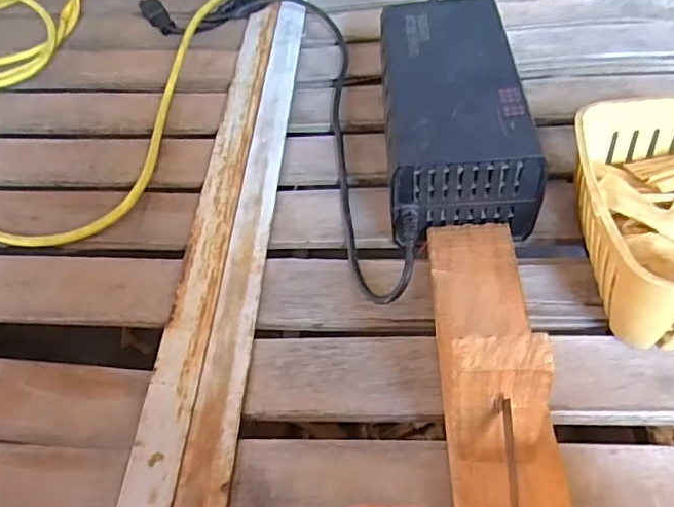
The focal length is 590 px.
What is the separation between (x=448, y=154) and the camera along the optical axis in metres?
0.398

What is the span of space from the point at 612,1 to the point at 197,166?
48.2 centimetres

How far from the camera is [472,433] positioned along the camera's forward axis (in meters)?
0.306

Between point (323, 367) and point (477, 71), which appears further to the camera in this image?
point (477, 71)

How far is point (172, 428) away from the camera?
38.3 centimetres

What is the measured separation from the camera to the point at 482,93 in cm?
43.6

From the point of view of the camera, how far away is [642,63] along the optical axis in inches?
22.82

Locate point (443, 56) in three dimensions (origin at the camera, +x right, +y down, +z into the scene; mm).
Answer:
(84, -156, 471)

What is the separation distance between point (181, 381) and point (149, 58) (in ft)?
1.340

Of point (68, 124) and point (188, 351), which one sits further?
point (68, 124)

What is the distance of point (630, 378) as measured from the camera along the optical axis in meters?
0.374

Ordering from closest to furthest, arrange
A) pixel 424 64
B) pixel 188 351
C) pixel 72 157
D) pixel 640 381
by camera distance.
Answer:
pixel 640 381
pixel 188 351
pixel 424 64
pixel 72 157

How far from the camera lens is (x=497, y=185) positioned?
16.25 inches

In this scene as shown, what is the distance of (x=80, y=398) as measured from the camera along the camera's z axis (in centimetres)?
41.1

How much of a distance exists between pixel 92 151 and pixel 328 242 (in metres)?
0.261

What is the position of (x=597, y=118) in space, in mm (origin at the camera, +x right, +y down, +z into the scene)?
(192, -99, 439)

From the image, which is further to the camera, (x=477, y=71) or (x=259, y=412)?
(x=477, y=71)

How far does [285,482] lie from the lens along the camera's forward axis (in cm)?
35.8

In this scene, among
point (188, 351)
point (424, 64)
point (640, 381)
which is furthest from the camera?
point (424, 64)

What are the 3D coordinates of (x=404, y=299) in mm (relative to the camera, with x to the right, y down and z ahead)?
(48, 33, 426)

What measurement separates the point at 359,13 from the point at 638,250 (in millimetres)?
429

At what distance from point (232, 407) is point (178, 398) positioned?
1.55 inches

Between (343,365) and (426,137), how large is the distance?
0.166 metres
